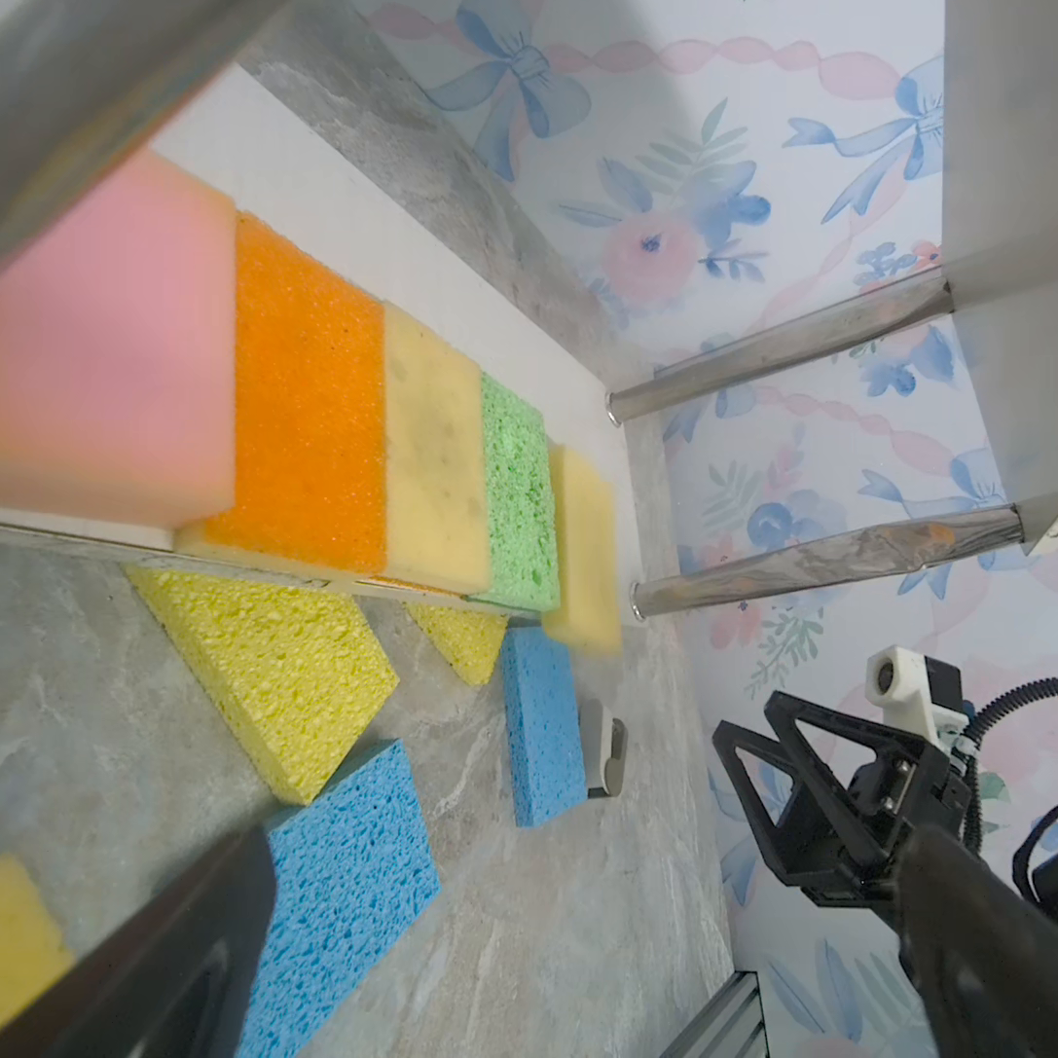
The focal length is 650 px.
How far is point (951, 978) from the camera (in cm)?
8.3
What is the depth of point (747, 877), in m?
0.770
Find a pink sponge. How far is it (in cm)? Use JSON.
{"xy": [57, 403], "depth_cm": 15.4}
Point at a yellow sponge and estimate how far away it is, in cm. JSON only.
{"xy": [284, 654], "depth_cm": 28.3}
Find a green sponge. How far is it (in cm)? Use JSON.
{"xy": [525, 565], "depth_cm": 34.5}
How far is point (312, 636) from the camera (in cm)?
29.8
